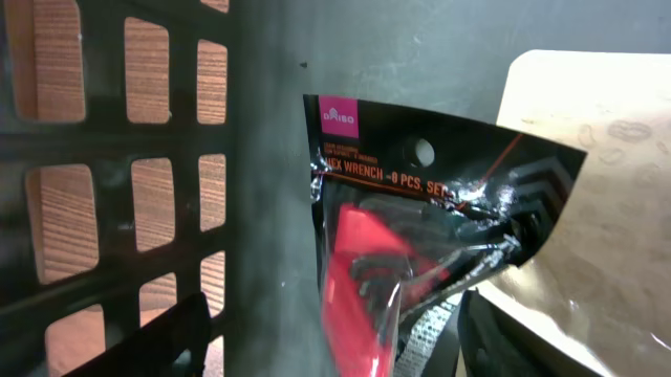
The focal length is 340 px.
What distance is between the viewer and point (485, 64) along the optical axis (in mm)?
105

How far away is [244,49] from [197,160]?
42 millimetres

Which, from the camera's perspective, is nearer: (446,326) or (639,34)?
(639,34)

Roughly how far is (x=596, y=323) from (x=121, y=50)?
5.90 inches

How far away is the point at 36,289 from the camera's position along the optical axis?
74mm

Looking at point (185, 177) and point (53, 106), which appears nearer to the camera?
point (185, 177)

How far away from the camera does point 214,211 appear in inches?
4.65

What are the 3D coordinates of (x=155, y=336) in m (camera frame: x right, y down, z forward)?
(-0.037, 0.030, 0.069)

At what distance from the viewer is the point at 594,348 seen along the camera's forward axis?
0.101m

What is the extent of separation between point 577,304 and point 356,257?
6.8 cm

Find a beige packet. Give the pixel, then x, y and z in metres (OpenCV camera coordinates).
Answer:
[598, 157], at (0.073, -0.009, 0.094)

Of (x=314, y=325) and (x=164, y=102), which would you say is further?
(x=314, y=325)

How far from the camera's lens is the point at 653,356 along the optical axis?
0.308 ft

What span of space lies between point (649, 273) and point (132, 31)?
0.491 feet

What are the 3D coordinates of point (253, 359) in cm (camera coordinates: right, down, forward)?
(-3.7, 7.6, 15.1)

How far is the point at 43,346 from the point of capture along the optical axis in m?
0.077

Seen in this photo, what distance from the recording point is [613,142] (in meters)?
0.091

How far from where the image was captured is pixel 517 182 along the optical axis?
0.090 meters
